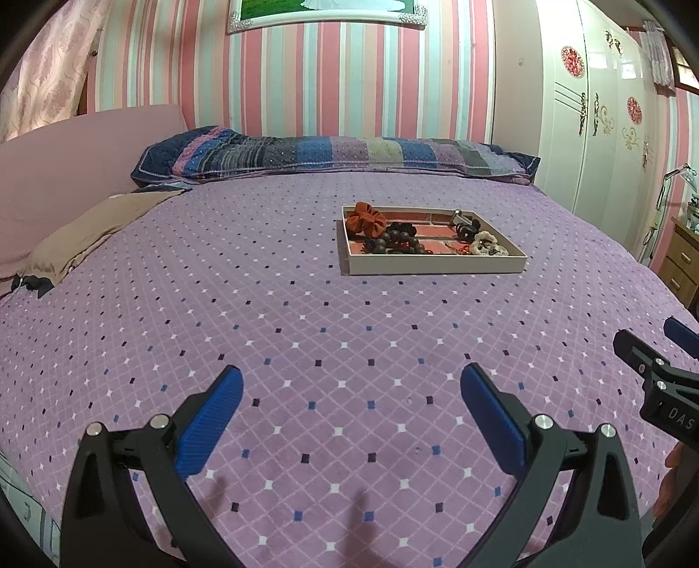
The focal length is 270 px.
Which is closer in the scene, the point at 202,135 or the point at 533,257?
the point at 533,257

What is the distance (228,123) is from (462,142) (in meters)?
1.616

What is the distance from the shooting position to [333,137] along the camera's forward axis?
1.373m

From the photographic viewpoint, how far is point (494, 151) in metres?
1.395

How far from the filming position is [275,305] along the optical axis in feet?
1.141

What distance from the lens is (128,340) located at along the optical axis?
0.265 m

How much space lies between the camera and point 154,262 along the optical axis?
1.458 feet

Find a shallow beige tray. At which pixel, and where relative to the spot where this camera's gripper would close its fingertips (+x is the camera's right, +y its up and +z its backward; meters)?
(437, 264), offset (0.139, 0.070, -0.282)

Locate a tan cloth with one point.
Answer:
[96, 227]

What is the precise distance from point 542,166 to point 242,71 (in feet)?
6.645

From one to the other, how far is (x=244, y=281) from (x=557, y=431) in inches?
16.24

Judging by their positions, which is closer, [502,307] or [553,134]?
[502,307]

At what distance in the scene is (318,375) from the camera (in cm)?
25.3

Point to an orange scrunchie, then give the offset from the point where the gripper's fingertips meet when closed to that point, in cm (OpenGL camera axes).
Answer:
[366, 217], offset (3.0, 16.2, -35.8)

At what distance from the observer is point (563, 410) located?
7.62 inches

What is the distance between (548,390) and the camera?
0.217 m

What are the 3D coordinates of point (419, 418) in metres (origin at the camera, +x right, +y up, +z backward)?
(0.060, -0.115, -0.210)

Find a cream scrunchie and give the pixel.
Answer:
(488,244)

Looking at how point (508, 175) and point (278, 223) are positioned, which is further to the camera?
point (508, 175)

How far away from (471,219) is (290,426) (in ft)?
2.052

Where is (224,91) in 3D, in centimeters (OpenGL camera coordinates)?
(-88.7, 137.9, -138.5)

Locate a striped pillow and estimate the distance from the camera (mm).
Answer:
(332,153), 1126 mm
